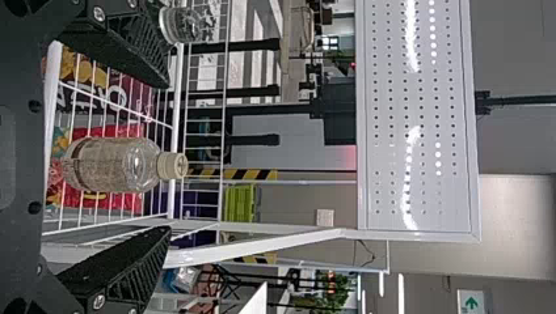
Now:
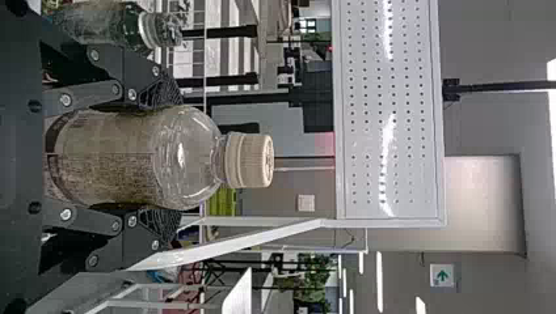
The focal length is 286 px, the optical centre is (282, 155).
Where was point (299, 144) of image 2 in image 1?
[320, 157]
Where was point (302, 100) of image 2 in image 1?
[323, 111]
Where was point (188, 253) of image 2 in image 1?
[198, 253]
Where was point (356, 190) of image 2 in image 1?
[379, 199]
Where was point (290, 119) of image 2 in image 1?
[311, 131]
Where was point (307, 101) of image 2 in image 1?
[328, 112]
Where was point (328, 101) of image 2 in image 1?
[351, 113]
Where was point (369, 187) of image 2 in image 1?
[393, 196]
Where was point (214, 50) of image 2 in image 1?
[237, 64]
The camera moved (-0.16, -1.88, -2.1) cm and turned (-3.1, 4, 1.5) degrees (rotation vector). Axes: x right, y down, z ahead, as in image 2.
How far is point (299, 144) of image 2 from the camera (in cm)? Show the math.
Same point in image 1: (320, 157)
Lens distortion: small
Without the rotation = (320, 157) rotated by (3.1, -4, -1.5) degrees = (300, 141)
Shift in y = 141 - 144 = -3 px, too small to triangulate
Estimated depth ≈ 218.4 cm
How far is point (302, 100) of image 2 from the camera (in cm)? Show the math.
Same point in image 1: (323, 111)
Lens distortion: small
Without the rotation = (323, 111) rotated by (3.1, -4, -1.5) degrees = (302, 95)
Shift in y = 95 - 100 = -5 px, too small to triangulate
Estimated depth ≈ 145.2 cm
